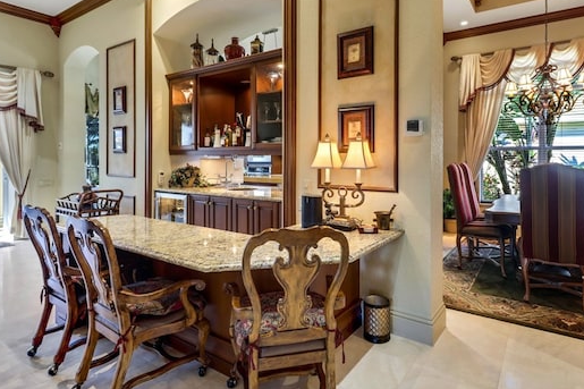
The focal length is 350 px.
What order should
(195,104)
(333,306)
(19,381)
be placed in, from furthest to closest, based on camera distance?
(195,104)
(19,381)
(333,306)

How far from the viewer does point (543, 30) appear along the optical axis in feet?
16.5

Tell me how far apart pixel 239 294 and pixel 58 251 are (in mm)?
1177

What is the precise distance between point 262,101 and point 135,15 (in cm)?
245

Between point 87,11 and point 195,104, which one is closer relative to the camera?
point 195,104

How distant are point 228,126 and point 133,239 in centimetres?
254

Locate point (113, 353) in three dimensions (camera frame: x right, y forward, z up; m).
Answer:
(-1.09, 2.29, -0.97)

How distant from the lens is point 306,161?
3.05 metres

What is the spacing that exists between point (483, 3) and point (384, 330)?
4.99 m

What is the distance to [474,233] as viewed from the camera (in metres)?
4.02

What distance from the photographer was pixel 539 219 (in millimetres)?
2986

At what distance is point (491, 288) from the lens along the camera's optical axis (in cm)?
348

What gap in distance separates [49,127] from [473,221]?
22.7 feet

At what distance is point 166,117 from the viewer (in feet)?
15.8

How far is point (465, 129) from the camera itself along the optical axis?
5.87 m

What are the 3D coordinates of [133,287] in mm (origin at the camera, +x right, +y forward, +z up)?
(-947, 2204, -555)

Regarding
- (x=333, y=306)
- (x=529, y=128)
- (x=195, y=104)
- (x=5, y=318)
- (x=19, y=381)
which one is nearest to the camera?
(x=333, y=306)

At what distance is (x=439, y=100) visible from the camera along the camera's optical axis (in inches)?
102

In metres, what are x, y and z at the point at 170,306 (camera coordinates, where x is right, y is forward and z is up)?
(-0.67, 2.04, -0.63)

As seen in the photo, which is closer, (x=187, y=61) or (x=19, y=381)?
(x=19, y=381)

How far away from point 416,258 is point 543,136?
444 cm

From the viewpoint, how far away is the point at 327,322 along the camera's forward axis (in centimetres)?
169

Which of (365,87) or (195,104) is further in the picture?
(195,104)
